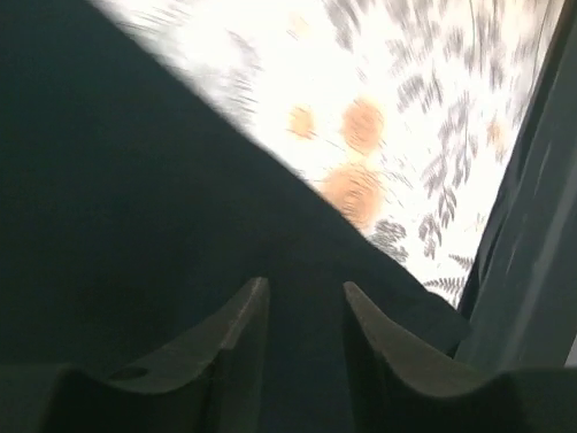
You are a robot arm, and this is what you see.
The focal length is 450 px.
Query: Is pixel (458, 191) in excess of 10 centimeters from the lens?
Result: Yes.
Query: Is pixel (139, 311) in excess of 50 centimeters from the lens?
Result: No.
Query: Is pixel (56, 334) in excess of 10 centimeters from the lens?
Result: Yes.
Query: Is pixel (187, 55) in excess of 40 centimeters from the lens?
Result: No.
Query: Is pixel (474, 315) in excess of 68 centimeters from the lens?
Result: No.
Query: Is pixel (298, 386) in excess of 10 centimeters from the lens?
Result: Yes.
